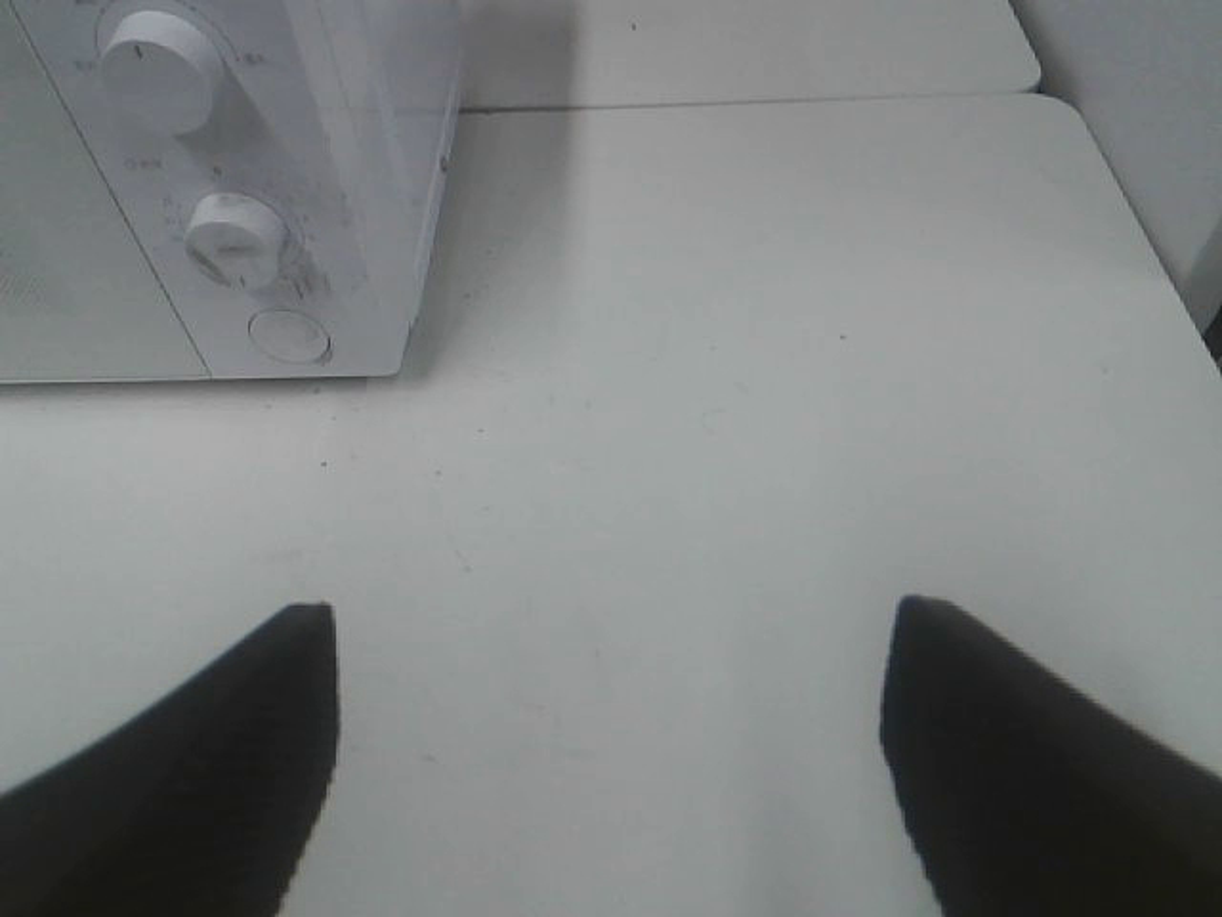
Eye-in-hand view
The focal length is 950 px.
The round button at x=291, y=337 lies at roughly 444 mm from the camera.
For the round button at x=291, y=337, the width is 35 mm.
